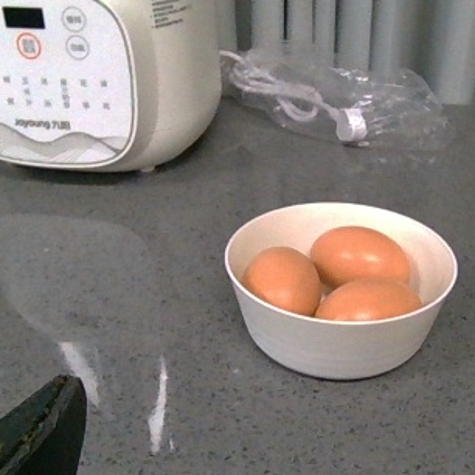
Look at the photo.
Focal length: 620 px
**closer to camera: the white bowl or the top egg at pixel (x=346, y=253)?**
the white bowl

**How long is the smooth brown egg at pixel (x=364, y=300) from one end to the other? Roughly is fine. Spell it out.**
five centimetres

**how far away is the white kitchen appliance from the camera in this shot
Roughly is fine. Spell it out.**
forty-three centimetres

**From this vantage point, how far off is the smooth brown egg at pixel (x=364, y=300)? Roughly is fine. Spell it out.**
twenty-nine centimetres

